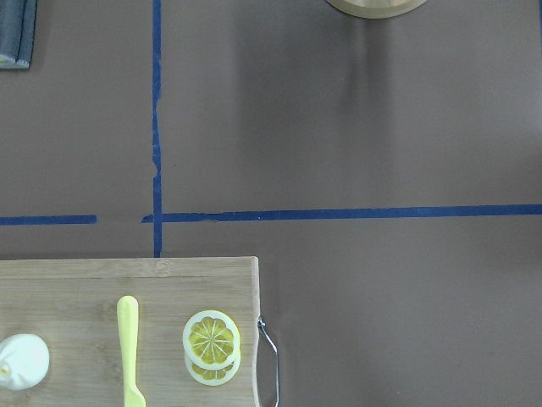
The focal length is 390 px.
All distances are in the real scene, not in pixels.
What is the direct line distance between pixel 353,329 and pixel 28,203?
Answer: 390 mm.
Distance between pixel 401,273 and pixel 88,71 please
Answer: 409 mm.
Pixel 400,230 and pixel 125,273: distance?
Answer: 290 mm.
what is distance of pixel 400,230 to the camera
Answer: 394 mm.
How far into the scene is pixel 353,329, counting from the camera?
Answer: 397 mm.
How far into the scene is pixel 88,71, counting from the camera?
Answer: 448 mm.
